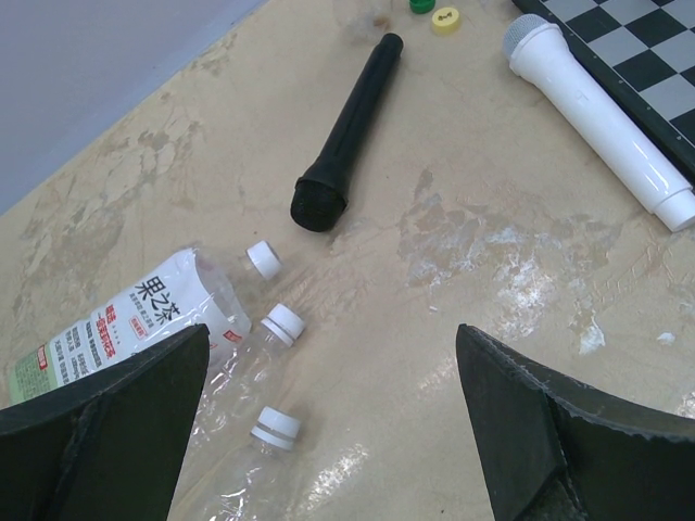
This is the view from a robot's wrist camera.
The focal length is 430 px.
Which of the two gets the smaller horizontal pixel coordinate, the bottle at [189, 290] or the white microphone?
1. the white microphone
2. the bottle
Answer:
2
Which of the white cap at [276, 428] or the white microphone sits with a smaller gap to the image's upper border?
1. the white cap
2. the white microphone
Answer:
2
Sweeping a vertical line from the image's left edge toward its right, would it reach the yellow cap at [445, 18] before the bottle at [189, 290]?
1. yes
2. no
Answer:
2
If the gripper is at the image centre, which way, right or left, must it move in the image to get away from the white microphone?
1. right
2. left
Answer:
2
